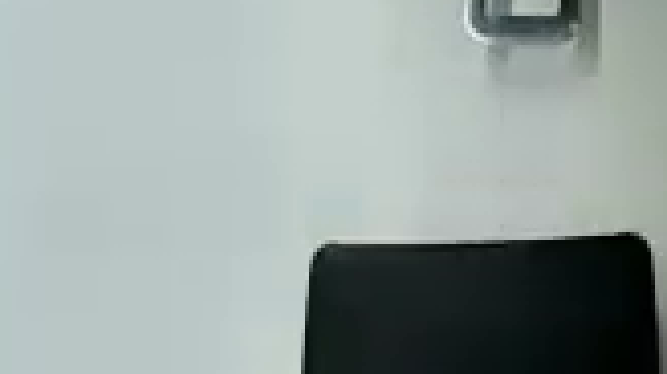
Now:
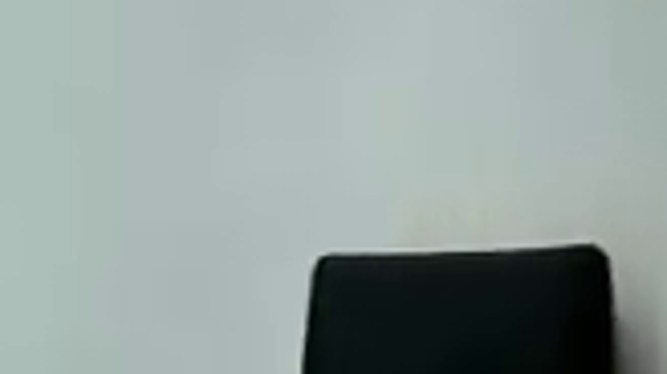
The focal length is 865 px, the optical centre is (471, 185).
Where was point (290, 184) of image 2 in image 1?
[255, 167]
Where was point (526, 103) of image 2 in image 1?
[513, 69]
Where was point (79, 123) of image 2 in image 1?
[16, 107]
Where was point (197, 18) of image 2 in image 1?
out of view
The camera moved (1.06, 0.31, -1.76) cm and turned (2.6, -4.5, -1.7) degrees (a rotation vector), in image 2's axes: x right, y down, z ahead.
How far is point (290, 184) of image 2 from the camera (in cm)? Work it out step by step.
Match in image 1: (255, 167)
Lens distortion: small
Without the rotation = (255, 167) rotated by (-2.6, 4.5, 1.7) degrees = (326, 201)
Parallax in x = 326 − 290 = 36 px
Pixels from centre = 326 − 471 = -145 px
Depth = (focal length × move right − pixels from centre × move ahead) ÷ parallax = (865 × 1.06 − (-145) × (-1.76)) ÷ 36 = (916.9 − 255.2) ÷ 36 = 661.7 ÷ 36 = 18.4 cm
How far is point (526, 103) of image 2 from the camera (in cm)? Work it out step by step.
Match in image 1: (513, 69)
Lens distortion: small
Without the rotation = (513, 69) rotated by (-2.6, 4.5, 1.7) degrees = (584, 110)
Parallax in x = 584 − 526 = 58 px
Pixels from centre = 584 − 471 = 113 px
Depth = (focal length × move right − pixels from centre × move ahead) ÷ parallax = (865 × 1.06 − 113 × (-1.76)) ÷ 58 = (916.9 − (-198.88)) ÷ 58 = 1115.78 ÷ 58 = 19.2 cm
